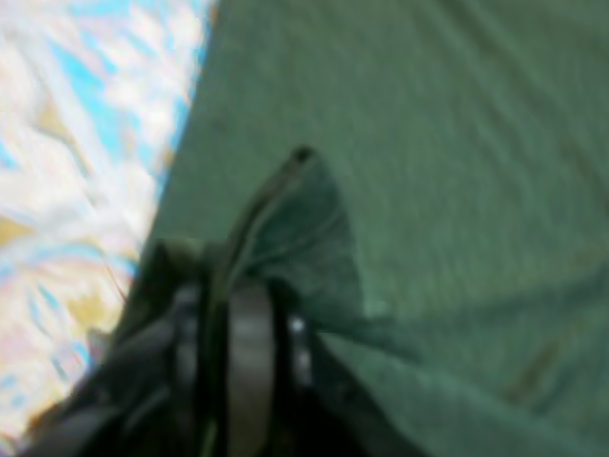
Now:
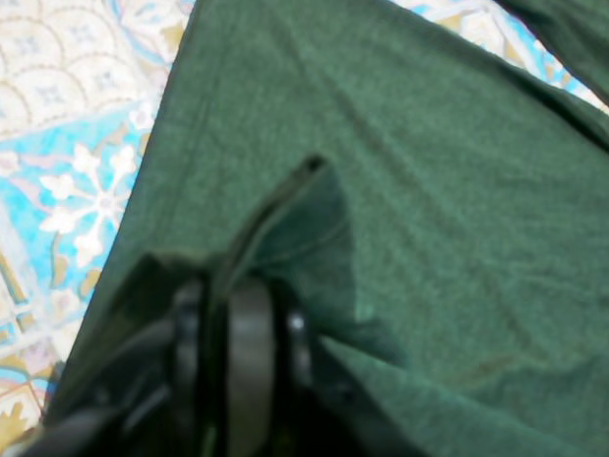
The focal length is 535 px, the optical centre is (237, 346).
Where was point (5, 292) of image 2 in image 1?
[74, 167]
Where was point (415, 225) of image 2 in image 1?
[497, 98]
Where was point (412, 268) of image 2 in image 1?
[494, 145]
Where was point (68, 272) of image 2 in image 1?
[137, 148]
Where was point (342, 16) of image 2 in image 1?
out of view
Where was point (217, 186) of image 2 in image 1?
[287, 55]
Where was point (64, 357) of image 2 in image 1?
[139, 234]
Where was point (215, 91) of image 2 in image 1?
out of view
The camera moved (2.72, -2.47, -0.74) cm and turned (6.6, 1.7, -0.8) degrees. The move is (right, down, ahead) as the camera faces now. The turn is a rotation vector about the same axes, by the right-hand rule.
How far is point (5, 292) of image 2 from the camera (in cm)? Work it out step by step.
In image 1: (74, 167)
Lens distortion: small
With the camera's turn undone = (74, 167) rotated by (-6.6, -1.7, 0.8) degrees = (64, 230)
Disparity in y = 230 - 292 = -62 px
Pixels from centre = 230 - 346 = -116 px
Depth = (focal length * move down - pixels from centre * move ahead) / disparity = (535 * (-2.47) - (-116) * (-0.74)) / (-62) = (-1321.45 - 85.84) / (-62) = -1407.29 / (-62) = 22.7 cm
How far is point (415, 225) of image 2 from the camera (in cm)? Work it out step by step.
In image 1: (497, 98)
Lens distortion: small
With the camera's turn undone = (497, 98) rotated by (-6.6, -1.7, 0.8) degrees = (470, 175)
Disparity in x = 470 - 415 = 55 px
Pixels from centre = 470 - 237 = 233 px
Depth = (focal length * move right - pixels from centre * move ahead) / disparity = (535 * 2.72 - 233 * (-0.74)) / 55 = (1455.2 - (-172.42)) / 55 = 1627.62 / 55 = 29.6 cm
